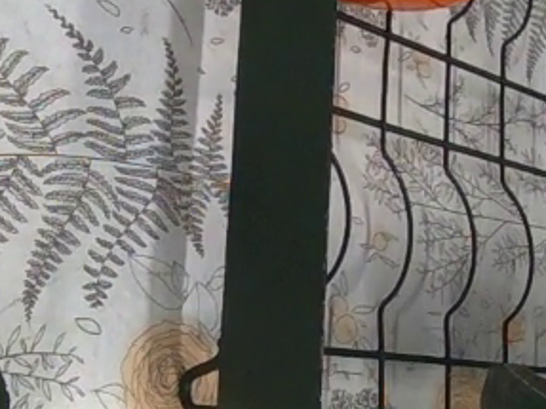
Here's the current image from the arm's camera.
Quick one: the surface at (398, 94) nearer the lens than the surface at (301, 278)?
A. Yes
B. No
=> B. No
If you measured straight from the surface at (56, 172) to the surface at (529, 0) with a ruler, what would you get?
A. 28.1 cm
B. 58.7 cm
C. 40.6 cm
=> A. 28.1 cm
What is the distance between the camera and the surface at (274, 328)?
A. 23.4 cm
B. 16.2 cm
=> A. 23.4 cm
